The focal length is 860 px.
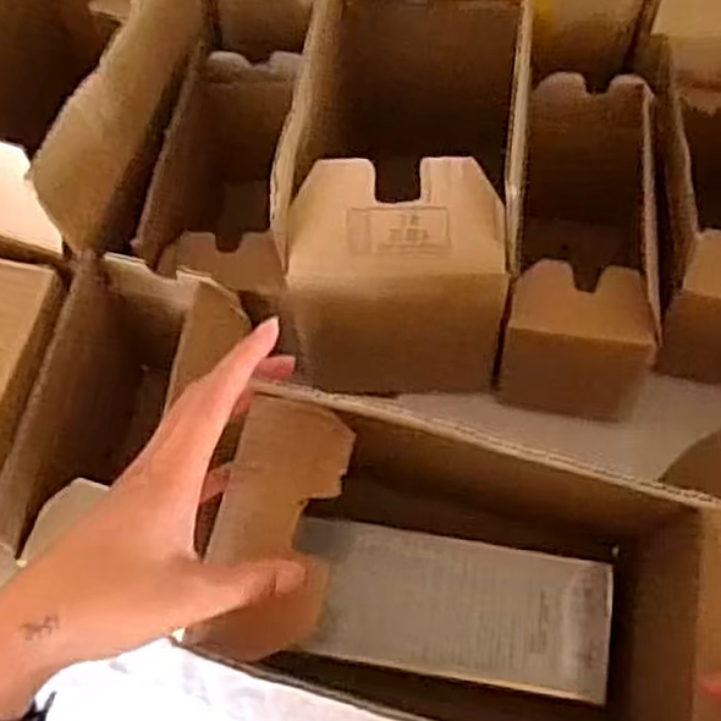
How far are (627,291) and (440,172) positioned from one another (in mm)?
146

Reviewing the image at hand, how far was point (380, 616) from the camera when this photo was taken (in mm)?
514

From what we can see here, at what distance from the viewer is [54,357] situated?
47.3cm

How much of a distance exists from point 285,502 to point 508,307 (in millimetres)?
200

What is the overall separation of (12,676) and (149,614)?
0.164 feet

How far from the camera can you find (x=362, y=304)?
1.685ft

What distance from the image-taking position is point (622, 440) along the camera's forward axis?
0.612 m

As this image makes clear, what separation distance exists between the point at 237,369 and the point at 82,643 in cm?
11.9

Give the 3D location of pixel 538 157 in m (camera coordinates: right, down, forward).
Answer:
(0.151, -0.173, 0.721)

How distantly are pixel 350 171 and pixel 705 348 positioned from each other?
0.275 m

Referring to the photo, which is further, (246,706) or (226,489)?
(246,706)

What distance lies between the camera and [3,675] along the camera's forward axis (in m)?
0.317

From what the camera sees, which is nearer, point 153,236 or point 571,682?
point 571,682

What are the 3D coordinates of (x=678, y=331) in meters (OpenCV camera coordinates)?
(0.209, -0.019, 0.559)

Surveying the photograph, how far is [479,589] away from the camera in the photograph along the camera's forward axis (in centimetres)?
51.8

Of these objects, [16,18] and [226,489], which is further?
[16,18]

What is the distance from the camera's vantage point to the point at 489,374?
609 millimetres

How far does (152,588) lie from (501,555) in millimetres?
256

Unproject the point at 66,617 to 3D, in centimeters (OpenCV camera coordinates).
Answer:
(-10.5, 9.2, 32.0)

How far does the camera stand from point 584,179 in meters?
0.713

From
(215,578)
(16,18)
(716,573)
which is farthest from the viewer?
(16,18)

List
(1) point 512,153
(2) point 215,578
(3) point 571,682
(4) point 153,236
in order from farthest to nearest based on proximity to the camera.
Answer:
(4) point 153,236, (3) point 571,682, (1) point 512,153, (2) point 215,578

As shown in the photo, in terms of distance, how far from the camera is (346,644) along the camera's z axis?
1.670ft
